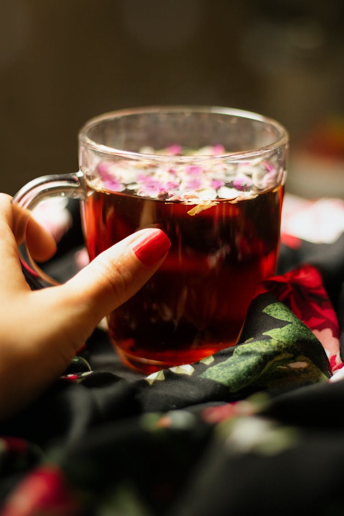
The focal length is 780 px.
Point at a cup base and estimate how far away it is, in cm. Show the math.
Position in the image: (166, 363)
Endpoints: (124, 363), (234, 344)
Size in the image = √((234 − 124)² + (363 − 344)²) = 112 px
Physical size ≈ 4.5 cm
Depth = focal length × physical size ÷ size in the image = 780 × 4.5 ÷ 112 = 31.3 cm
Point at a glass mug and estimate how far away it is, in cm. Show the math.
Position in the image: (195, 213)
Endpoints: (176, 108), (180, 362)
Size in the image = √((180 − 176)² + (362 − 108)²) = 254 px
Physical size ≈ 9.6 cm
Depth = focal length × physical size ÷ size in the image = 780 × 9.6 ÷ 254 = 29.5 cm
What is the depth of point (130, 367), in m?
0.323
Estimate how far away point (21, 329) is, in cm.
24.2
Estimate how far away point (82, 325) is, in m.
0.252
